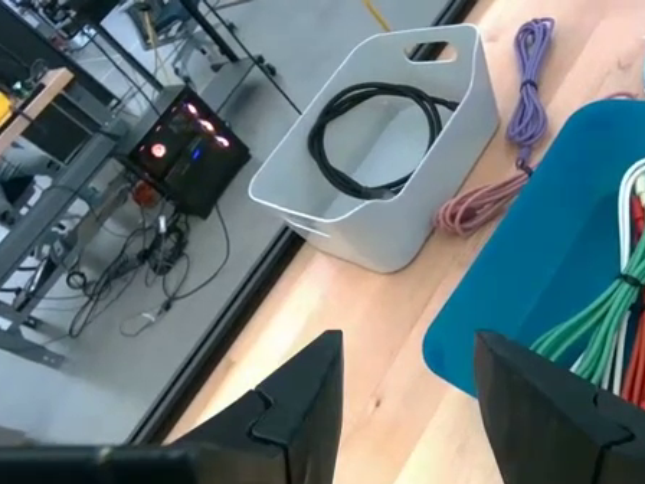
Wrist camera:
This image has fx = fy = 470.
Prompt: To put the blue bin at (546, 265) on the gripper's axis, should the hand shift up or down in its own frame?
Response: You'd move down.

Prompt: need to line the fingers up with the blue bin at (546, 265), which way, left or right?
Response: From what I can see, right.

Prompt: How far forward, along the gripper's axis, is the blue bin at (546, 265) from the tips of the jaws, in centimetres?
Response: 17.4 cm ahead.

